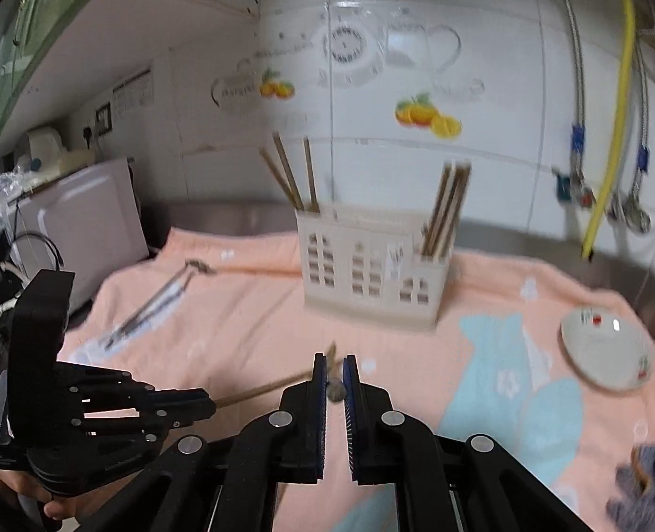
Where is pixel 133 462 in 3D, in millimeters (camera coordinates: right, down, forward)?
(-103, 100, 101)

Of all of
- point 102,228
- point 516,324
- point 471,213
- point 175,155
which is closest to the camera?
point 516,324

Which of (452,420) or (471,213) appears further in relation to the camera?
(471,213)

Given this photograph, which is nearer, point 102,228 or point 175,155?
point 102,228

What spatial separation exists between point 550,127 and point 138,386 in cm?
58.2

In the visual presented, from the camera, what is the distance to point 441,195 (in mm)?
244

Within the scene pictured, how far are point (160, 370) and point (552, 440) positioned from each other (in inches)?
18.19

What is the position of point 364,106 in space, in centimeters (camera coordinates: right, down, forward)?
(5.5, -24.4, 39.3)

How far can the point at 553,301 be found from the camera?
1.221ft

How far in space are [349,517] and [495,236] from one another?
1.365 ft

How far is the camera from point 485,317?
0.384 metres

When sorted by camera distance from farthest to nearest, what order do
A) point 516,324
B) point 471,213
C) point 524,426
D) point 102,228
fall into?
point 102,228 → point 471,213 → point 516,324 → point 524,426

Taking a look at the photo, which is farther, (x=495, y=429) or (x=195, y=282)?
(x=195, y=282)

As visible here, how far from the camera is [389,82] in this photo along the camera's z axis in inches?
14.30

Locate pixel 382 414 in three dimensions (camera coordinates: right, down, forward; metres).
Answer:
(0.017, 0.046, 0.081)

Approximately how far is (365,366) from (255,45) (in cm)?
52.9

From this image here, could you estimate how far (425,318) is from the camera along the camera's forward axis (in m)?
0.356

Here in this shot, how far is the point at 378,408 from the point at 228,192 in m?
0.537

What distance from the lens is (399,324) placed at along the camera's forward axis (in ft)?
1.216

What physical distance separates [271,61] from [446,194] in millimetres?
375

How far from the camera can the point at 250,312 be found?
1.346ft

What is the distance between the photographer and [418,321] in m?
0.360

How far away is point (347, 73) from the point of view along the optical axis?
374 mm
